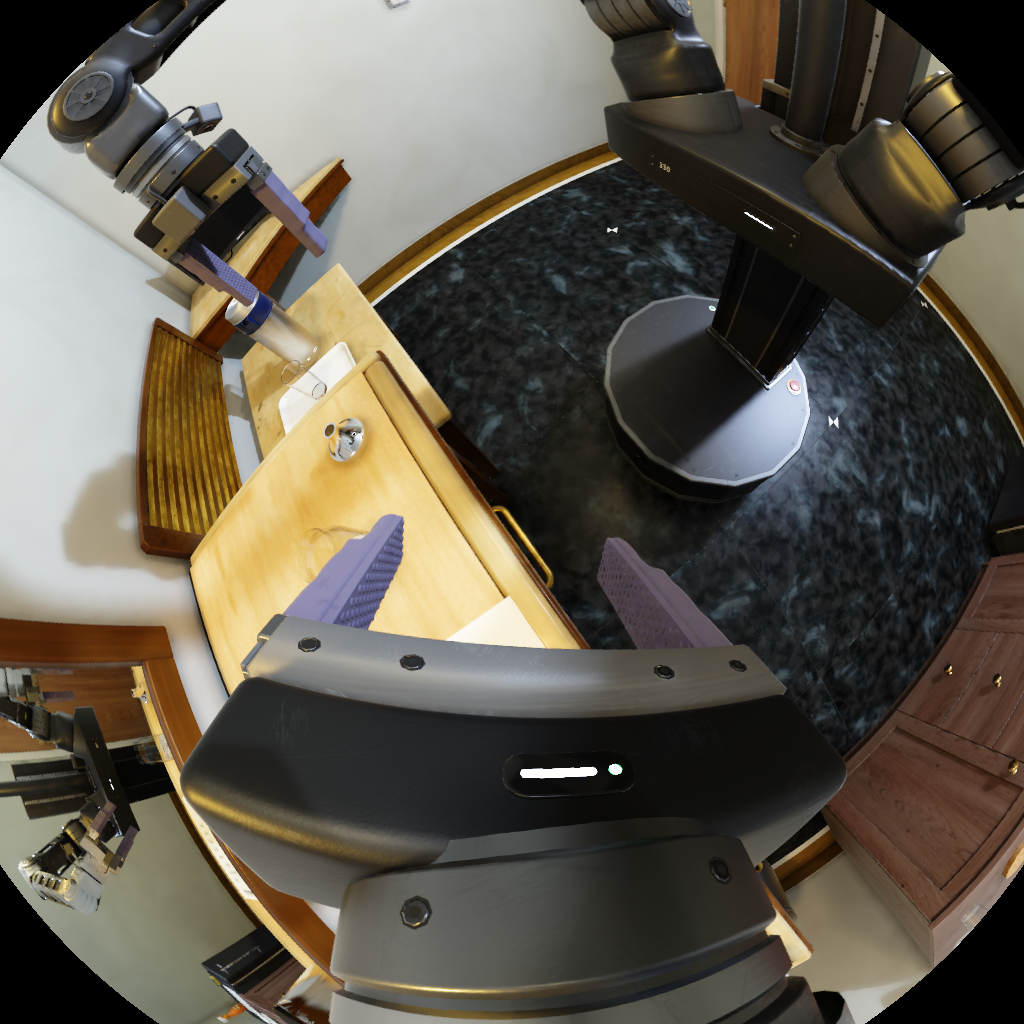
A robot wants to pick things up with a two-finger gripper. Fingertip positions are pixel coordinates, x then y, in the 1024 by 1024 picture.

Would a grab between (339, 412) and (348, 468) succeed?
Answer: Yes

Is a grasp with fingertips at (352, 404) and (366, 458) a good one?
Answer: No

